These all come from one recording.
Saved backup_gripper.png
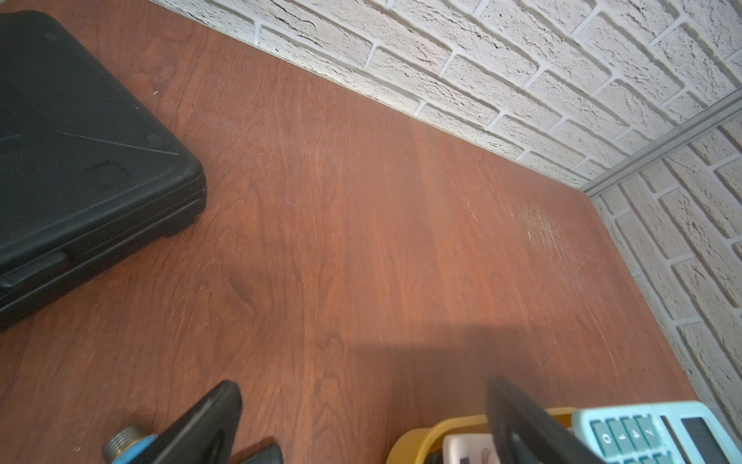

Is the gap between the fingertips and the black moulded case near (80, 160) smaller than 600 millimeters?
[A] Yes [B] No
[A] Yes
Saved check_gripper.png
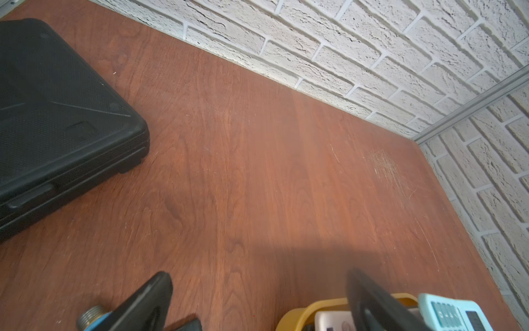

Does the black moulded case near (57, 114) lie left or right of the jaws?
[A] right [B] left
[B] left
